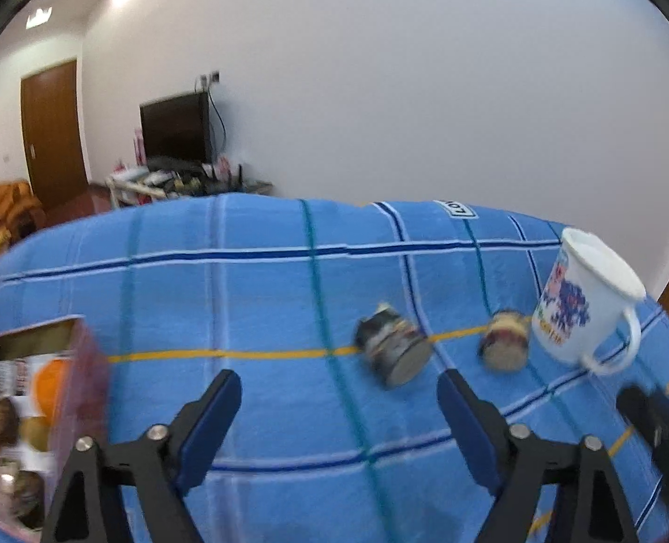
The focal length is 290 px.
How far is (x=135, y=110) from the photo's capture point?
1.69 meters

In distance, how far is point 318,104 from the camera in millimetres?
1110

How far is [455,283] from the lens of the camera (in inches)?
9.23

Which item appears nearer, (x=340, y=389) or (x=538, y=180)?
(x=340, y=389)

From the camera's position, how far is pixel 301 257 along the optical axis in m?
0.22

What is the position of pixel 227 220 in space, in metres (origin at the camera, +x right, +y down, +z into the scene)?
(-0.087, -0.043, 0.220)

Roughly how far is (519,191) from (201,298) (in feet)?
3.64

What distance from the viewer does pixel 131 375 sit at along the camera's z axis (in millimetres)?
153

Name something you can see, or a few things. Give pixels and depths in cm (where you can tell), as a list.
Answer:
- dark jar (393,346): 16.0 cm
- blue plaid cloth (276,304): 20.7 cm
- pinkish open box (82,374)
- mug (580,304): 16.0 cm

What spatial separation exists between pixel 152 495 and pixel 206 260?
186 mm

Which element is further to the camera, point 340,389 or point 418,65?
point 418,65

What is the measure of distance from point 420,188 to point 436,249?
95.4 cm

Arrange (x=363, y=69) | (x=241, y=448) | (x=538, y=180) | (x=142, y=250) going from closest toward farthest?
1. (x=241, y=448)
2. (x=142, y=250)
3. (x=538, y=180)
4. (x=363, y=69)

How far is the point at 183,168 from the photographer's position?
1485 mm

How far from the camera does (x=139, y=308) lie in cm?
18.4

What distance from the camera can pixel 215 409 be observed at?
0.08 meters

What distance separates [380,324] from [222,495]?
0.13 meters

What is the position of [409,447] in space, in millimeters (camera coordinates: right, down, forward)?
(42, 97, 133)
